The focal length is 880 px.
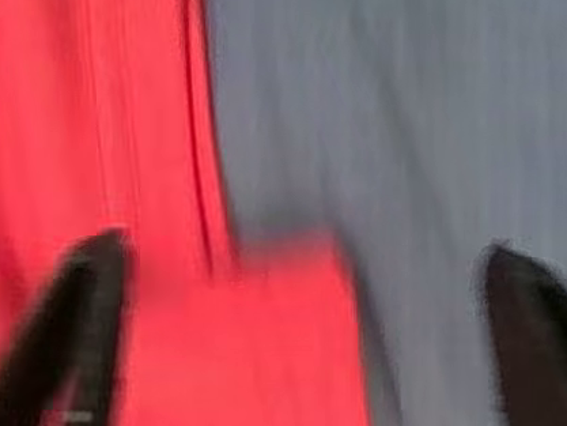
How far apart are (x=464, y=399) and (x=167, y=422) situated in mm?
69

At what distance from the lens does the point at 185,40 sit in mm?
187

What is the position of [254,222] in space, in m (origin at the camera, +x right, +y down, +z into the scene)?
(-0.007, 0.002, 0.195)

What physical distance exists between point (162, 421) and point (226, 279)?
0.04m

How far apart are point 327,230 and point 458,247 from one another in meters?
0.03

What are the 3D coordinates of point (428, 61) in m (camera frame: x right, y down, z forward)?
(0.030, -0.031, 0.190)

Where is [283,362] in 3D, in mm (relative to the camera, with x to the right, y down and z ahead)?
(-1, 34, 196)

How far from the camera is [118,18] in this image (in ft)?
0.61

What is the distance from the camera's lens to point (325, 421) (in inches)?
7.78

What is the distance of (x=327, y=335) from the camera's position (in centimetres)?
19.4

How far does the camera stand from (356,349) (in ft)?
0.64

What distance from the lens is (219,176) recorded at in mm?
194

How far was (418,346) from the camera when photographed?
0.651 ft

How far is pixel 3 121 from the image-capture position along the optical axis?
0.19m

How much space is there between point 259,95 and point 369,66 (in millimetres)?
24

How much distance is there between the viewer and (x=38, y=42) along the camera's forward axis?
0.617 ft

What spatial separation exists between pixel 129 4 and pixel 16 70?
0.095 ft
